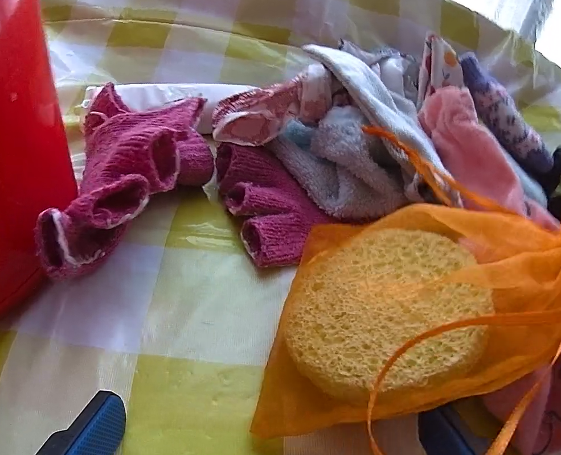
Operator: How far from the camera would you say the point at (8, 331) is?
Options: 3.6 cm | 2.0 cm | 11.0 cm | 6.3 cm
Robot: 11.0 cm
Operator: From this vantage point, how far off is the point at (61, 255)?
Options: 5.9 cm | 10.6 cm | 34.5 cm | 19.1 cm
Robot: 10.6 cm
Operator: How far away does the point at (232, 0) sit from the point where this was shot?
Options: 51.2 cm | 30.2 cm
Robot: 30.2 cm
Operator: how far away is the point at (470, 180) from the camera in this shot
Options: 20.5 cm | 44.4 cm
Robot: 20.5 cm
